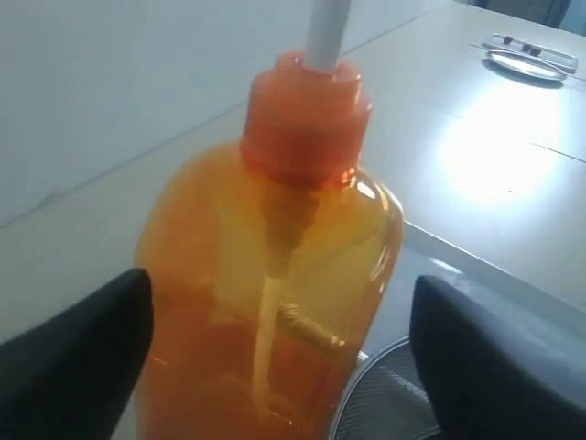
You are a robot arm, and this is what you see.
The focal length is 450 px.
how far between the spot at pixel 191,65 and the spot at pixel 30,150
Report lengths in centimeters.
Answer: They're about 20.9 cm apart.
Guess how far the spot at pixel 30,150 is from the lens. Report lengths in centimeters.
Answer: Roughly 39.1 cm from the viewpoint.
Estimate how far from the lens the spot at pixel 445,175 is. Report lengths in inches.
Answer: The spot at pixel 445,175 sits about 23.6 in away.
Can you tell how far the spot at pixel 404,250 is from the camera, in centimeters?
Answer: The depth is 45.6 cm.
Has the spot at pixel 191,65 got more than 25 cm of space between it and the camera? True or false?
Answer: True
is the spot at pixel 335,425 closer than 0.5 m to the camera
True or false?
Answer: True
